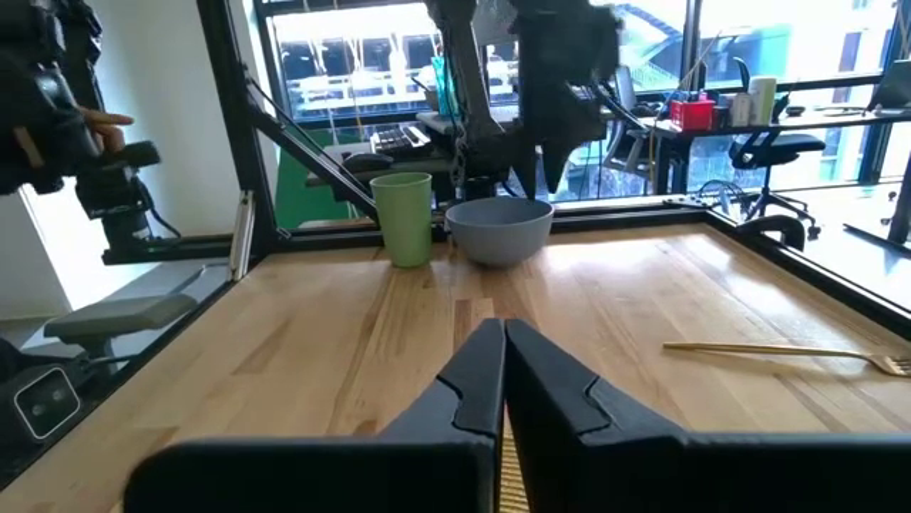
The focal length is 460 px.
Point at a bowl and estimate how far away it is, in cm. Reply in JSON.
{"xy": [494, 248], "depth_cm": 60.9}
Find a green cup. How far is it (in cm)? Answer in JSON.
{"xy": [403, 187], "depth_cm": 61.6}
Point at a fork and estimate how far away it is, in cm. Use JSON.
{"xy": [890, 364], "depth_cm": 37.8}
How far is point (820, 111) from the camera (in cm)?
255.6
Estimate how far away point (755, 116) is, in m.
2.188
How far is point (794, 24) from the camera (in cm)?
324.1
